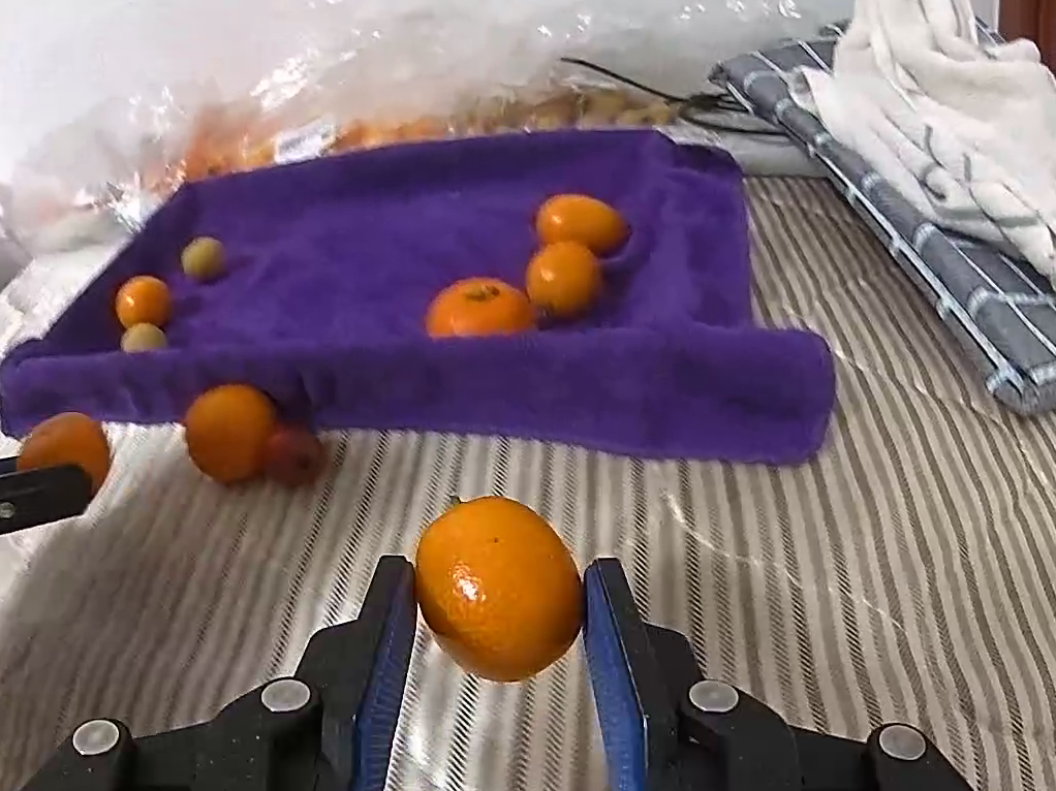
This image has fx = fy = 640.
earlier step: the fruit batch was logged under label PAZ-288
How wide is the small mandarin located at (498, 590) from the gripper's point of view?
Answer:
~2.9 cm.
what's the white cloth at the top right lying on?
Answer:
it's lying on a folded grey checked cloth.
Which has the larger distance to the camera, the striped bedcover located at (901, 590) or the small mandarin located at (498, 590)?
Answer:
The striped bedcover.
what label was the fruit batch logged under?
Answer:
the fruit batch was logged under PAZ-288.
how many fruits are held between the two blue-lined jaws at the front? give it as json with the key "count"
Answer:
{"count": 1}
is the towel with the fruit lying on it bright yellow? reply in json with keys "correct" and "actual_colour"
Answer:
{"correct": false, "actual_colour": "purple"}
